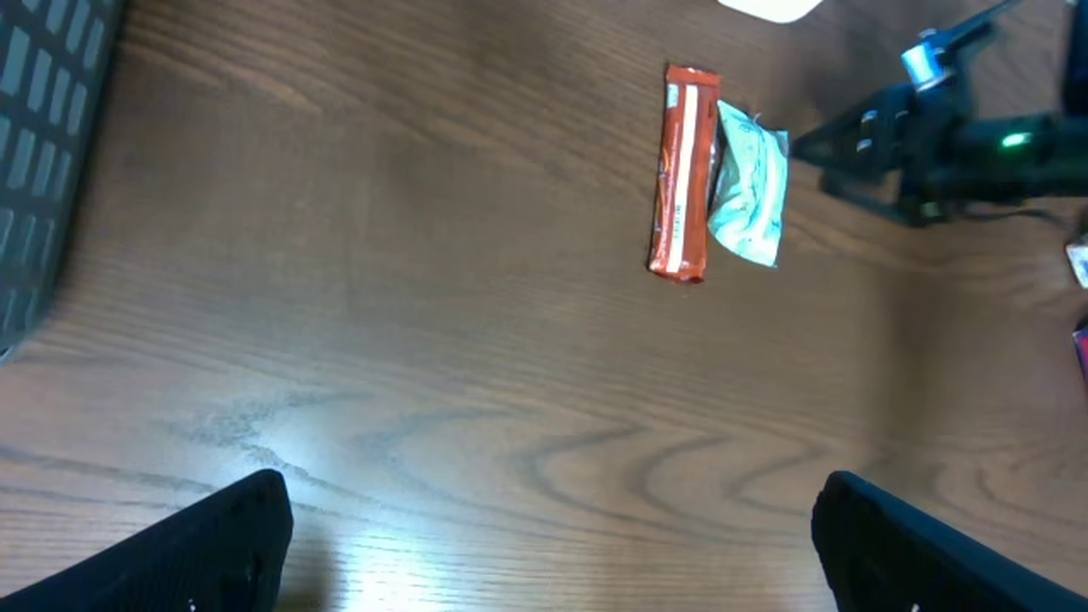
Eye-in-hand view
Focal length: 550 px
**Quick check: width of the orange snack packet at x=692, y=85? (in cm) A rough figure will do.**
Something like 4 centimetres.

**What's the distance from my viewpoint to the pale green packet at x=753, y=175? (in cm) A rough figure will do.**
That's 45 centimetres.

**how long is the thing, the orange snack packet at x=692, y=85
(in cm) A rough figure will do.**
I make the orange snack packet at x=692, y=85 about 17 centimetres.

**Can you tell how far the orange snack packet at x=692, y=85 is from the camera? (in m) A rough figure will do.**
I'd estimate 0.45 metres.

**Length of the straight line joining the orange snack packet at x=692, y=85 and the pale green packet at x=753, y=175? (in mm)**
That's roughly 90 millimetres.

